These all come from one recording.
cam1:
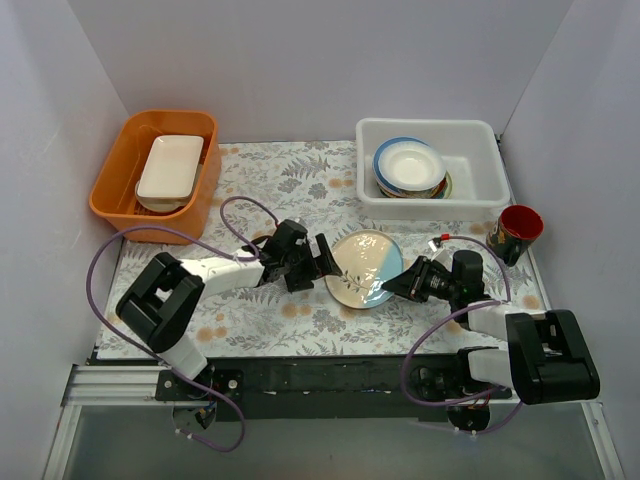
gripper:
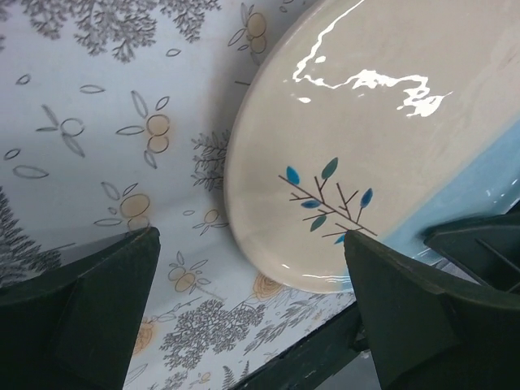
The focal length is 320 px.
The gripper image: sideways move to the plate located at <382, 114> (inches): 3 right
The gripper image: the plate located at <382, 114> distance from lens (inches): 7
